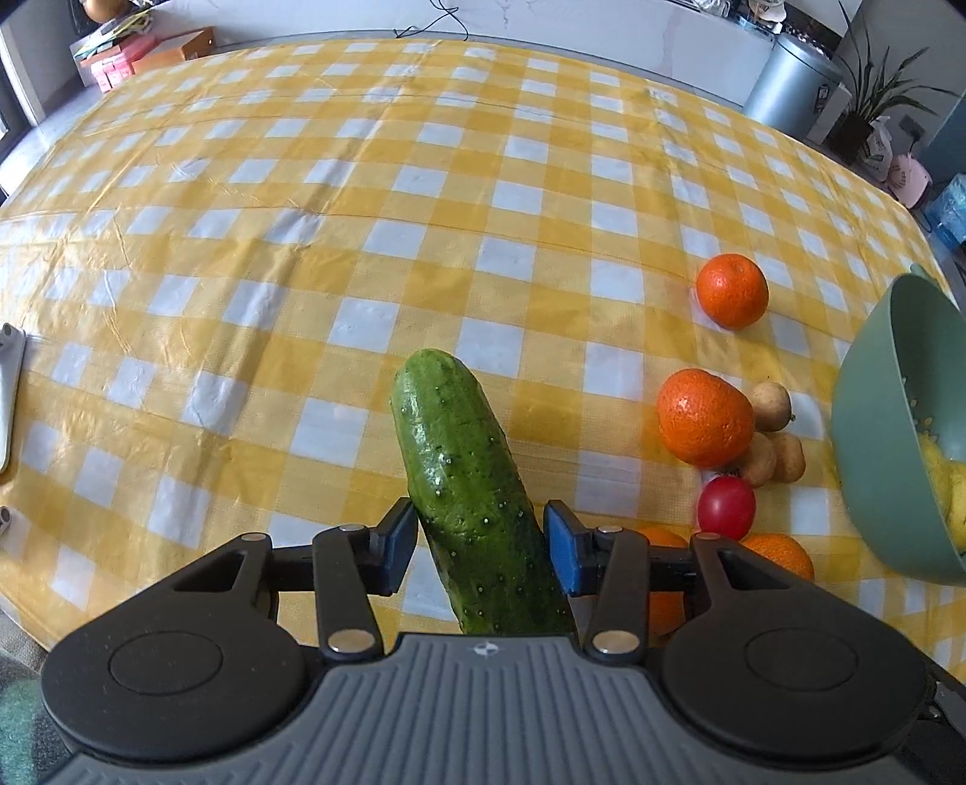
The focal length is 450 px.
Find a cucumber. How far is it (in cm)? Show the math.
Location: (468, 494)
Endpoints: (421, 521), (522, 483)
Apparent span = √((522 - 421)² + (521 - 483)²) = 108 px
Physical span ≈ 3.4 cm
Distance from the camera = focal length · physical span / apparent span = 450 · 3.4 / 108 = 14.2 cm
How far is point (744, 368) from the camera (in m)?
0.23
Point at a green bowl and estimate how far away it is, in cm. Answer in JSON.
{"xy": [870, 453], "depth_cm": 16.3}
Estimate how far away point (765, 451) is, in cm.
18.1
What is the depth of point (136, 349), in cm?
19.7
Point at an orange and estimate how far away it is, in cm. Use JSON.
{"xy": [729, 287], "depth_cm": 21.3}
